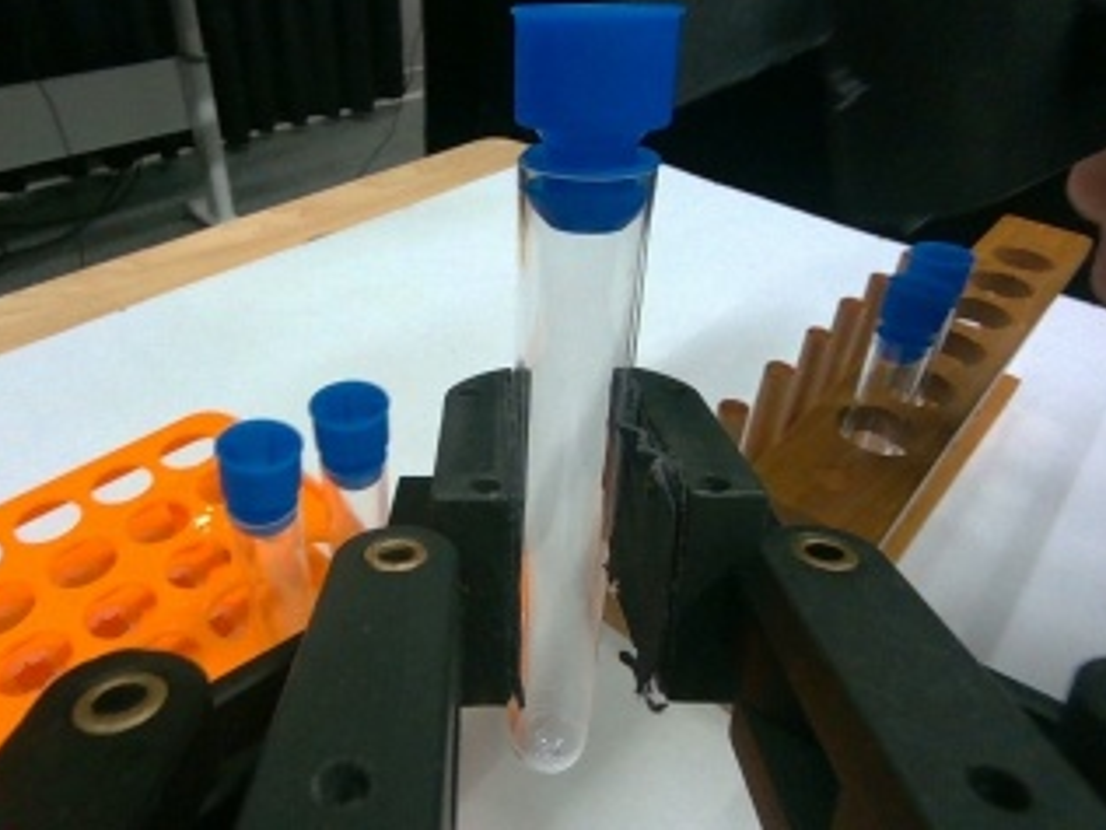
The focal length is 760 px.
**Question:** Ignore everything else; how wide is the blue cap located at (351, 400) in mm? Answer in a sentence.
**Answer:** Edge to edge, the blue cap located at (351, 400) spans 14 mm.

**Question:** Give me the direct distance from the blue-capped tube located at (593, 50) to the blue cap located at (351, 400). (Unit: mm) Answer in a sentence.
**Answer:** From the blue-capped tube located at (593, 50) to the blue cap located at (351, 400) it is 108 mm.

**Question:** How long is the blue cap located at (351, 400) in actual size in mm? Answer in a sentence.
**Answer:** Judging from the image, the blue cap located at (351, 400) is about 22 mm long.

